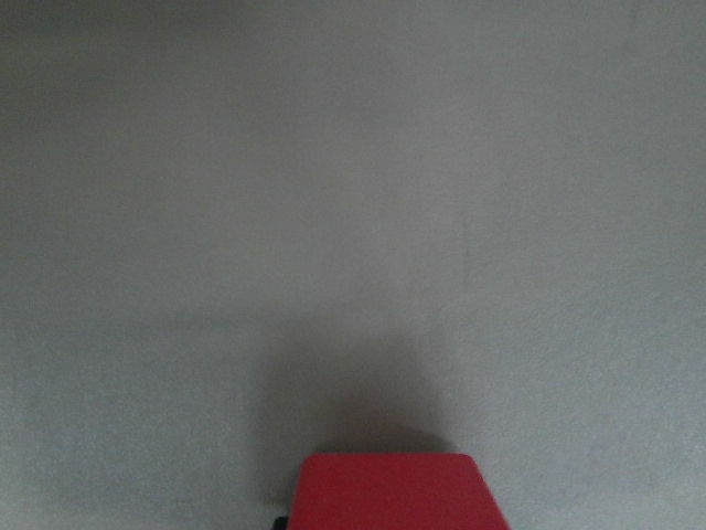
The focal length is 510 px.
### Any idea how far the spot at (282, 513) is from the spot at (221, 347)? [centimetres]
5.4 centimetres or so.

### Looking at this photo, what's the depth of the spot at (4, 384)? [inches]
Looks like 5.9 inches.

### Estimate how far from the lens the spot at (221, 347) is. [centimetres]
About 15.1 centimetres.

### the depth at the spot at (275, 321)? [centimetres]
15.2 centimetres.

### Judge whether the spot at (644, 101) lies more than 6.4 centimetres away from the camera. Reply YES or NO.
YES

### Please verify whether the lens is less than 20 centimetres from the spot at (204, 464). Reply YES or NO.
YES

